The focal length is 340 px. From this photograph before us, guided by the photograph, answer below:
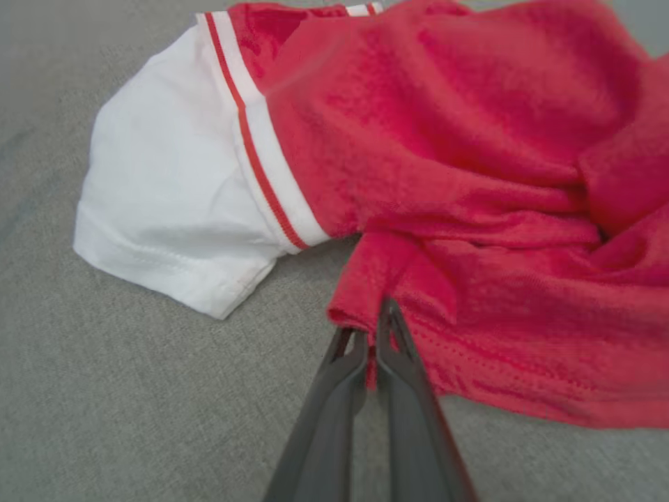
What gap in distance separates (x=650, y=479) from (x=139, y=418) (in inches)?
6.83

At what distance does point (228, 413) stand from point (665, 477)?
5.78 inches

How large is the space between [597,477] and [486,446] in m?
0.035

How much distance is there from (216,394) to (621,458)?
13.9 centimetres

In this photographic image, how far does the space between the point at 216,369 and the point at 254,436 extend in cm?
2.8

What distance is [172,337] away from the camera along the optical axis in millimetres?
134

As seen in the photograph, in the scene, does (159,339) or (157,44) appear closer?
(159,339)

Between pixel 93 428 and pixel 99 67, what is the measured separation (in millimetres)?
190

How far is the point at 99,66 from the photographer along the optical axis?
0.207m

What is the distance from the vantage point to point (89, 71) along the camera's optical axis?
0.206 metres

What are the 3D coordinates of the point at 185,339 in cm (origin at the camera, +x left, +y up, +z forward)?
(5.7, -3.4, 13.4)

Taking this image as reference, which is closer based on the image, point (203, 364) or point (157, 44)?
point (203, 364)

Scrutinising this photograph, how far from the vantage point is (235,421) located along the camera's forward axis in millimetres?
121

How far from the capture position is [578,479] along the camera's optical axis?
3.69 inches

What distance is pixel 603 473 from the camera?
93 millimetres

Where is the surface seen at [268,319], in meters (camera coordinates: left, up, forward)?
(0.025, -0.026, 0.129)

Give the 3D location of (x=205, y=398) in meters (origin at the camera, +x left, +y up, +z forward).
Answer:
(0.047, -0.054, 0.126)

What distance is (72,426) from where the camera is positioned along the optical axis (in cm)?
12.4

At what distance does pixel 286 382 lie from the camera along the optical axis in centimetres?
12.2

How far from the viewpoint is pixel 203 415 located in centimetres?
12.4
